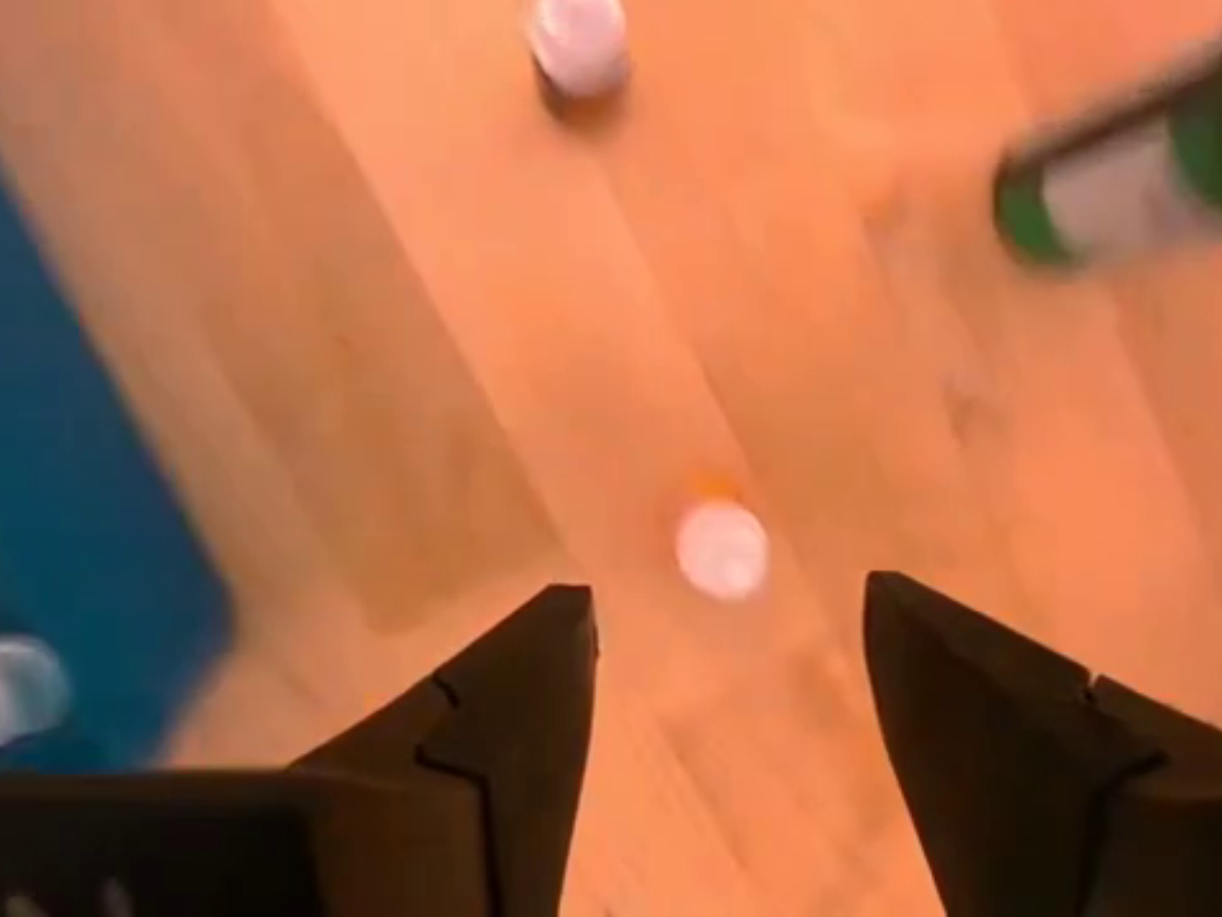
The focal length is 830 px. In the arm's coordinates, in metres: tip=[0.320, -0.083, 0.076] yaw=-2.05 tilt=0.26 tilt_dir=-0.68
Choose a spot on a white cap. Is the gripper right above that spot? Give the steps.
White cap: at (724, 546)
Where the gripper would land: (698, 541)
Offset right in the picture ~ 0.004 m
Offset up in the picture ~ 0.000 m
Picture right, in the arm's axes = (cos(yaw), sin(yaw)) = (cos(-2.05), sin(-2.05)) = (-0.461, -0.887)
Picture up, in the arm's axes = (-sin(yaw), cos(yaw)) = (0.887, -0.461)
Move = offset right * picture right + offset up * picture up = 0.004 * (-0.461, -0.887) + 0.000 * (0.887, -0.461) = (-0.002, -0.004) m
New position = tip + move = (0.320, -0.083) + (-0.002, -0.004) = (0.318, -0.087) m
Distance to move = sqrt((-0.002)**2 + (-0.004)**2) = 0.004 m
Lined up (within 0.02 m)? 0.004 < 0.02, so yes
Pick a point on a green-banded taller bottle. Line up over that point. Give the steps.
Green-banded taller bottle: at (1210, 138)
Where the gripper would land: (698, 541)
Offset right in the picture ~ 0.075 m
Offset up in the picture ~ 0.067 m
Picture right, in the arm's axes = (cos(yaw), sin(yaw)) = (cos(-2.05), sin(-2.05)) = (-0.461, -0.887)
Picture up, in the arm's axes = (-sin(yaw), cos(yaw)) = (0.887, -0.461)
Move = offset right * picture right + offset up * picture up = 0.075 * (-0.461, -0.887) + 0.067 * (0.887, -0.461) = (0.025, -0.097) m
New position = tip + move = (0.320, -0.083) + (0.025, -0.097) = (0.345, -0.180) m
Distance to move = sqrt(0.025**2 + (-0.097)**2) = 0.100 m
Lined up already (within 0.02 m)? 0.100 >= 0.02, so no
